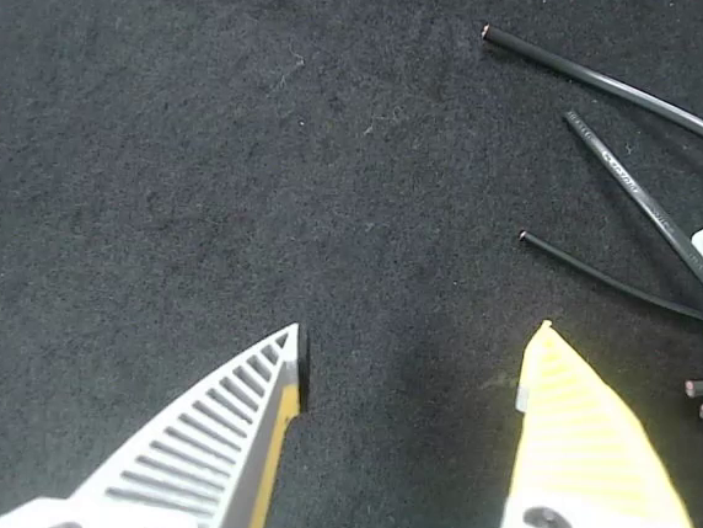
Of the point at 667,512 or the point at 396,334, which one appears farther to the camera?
the point at 396,334

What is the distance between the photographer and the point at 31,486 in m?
0.167

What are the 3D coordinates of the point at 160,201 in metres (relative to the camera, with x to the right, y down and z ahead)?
(-0.064, -0.021, 0.186)

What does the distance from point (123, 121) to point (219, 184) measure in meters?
0.042

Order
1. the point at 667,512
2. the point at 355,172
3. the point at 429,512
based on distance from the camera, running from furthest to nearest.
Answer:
the point at 355,172 → the point at 429,512 → the point at 667,512

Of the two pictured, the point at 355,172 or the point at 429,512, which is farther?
the point at 355,172

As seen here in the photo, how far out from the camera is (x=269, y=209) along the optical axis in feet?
0.610

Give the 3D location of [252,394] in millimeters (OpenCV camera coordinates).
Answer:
(-18, 24, 103)

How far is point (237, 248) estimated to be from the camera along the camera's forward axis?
18.3 centimetres

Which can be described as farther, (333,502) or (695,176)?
(695,176)

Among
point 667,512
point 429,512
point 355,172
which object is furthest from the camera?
point 355,172

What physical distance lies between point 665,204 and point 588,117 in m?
0.038

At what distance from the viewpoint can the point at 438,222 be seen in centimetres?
18.5

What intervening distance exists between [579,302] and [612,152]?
0.175ft

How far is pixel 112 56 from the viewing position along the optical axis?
197 mm

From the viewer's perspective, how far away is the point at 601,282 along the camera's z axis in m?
0.181

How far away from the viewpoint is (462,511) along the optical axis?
0.167 meters

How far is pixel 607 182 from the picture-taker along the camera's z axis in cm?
18.9

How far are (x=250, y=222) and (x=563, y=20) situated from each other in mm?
132

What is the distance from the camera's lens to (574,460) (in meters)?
0.091

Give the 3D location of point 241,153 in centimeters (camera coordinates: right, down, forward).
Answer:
(-3.8, -3.8, 19.0)

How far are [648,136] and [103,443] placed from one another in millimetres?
203

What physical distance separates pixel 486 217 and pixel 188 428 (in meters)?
0.125
